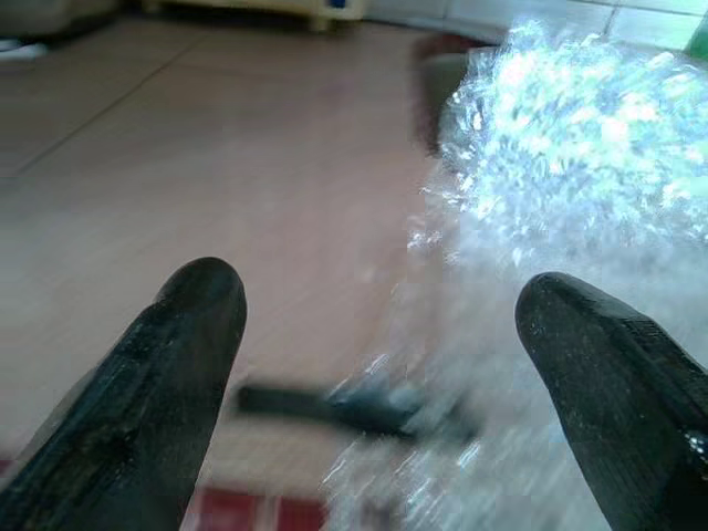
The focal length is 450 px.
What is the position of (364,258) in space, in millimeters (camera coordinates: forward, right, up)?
(192, 3, 4)

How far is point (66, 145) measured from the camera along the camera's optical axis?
242 mm

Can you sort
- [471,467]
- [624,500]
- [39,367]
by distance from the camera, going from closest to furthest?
[624,500]
[471,467]
[39,367]

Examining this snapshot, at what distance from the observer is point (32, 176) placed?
0.218m

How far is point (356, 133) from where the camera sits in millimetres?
291

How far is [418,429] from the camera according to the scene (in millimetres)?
128

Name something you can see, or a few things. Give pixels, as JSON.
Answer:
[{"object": "wrap", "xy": [554, 220]}]

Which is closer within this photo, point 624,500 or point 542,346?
point 624,500

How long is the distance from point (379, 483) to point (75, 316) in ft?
0.393

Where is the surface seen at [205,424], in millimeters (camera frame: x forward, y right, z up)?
(80, -27, -28)

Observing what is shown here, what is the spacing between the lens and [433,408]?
131 millimetres

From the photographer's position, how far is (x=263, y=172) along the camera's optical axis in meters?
0.244

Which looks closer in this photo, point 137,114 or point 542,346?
point 542,346

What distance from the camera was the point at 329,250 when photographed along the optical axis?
19.8cm

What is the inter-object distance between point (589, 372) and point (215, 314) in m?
0.068

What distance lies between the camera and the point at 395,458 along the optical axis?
0.124 m

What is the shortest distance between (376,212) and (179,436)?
163 mm

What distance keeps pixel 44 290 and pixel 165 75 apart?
0.728ft
